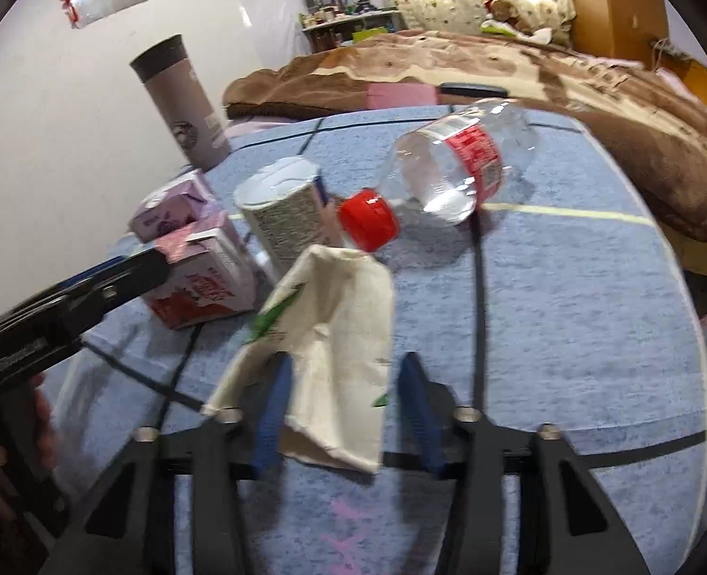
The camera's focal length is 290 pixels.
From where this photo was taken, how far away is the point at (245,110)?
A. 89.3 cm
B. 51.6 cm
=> B.
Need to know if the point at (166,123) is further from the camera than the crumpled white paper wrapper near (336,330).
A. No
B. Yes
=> B.
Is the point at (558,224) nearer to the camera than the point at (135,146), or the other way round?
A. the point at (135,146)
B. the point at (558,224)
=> B.
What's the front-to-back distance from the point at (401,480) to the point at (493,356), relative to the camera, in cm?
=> 2.1 cm.
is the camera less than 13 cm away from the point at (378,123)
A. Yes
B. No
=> B.
